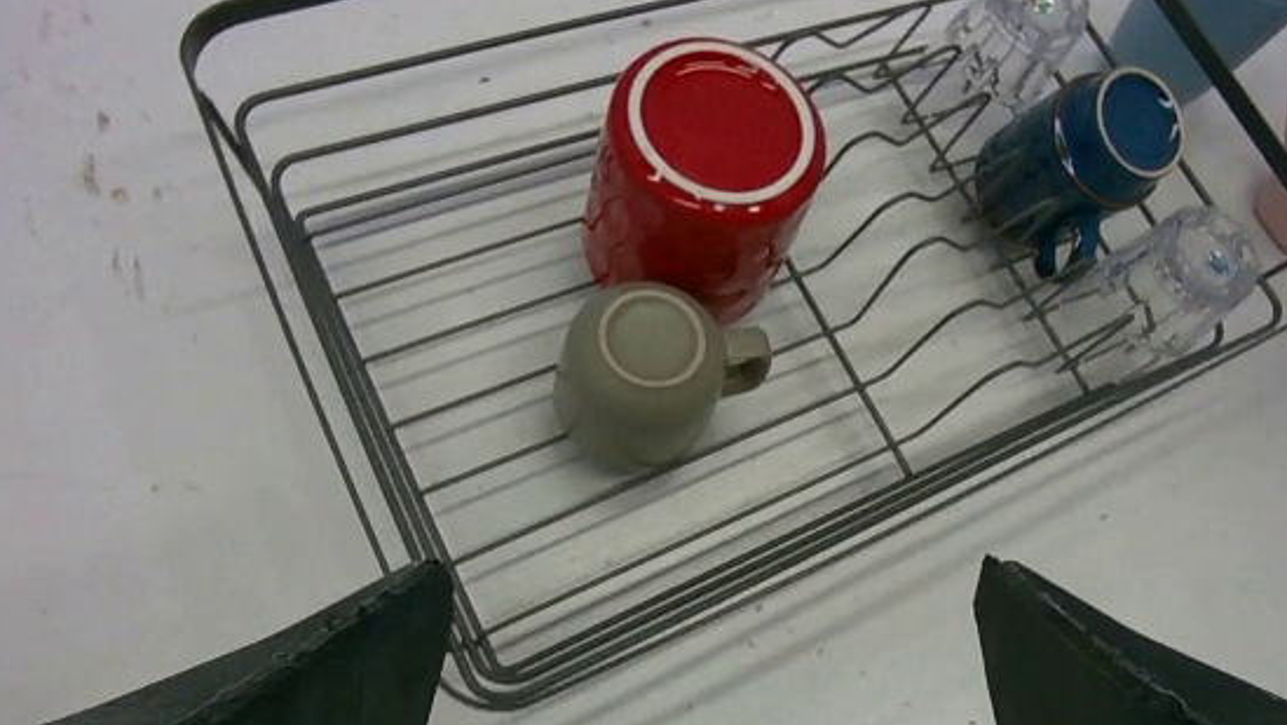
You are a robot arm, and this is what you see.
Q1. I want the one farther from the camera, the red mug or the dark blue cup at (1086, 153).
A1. The dark blue cup

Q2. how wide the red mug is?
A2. 80 mm

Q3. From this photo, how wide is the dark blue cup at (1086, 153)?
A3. 62 mm

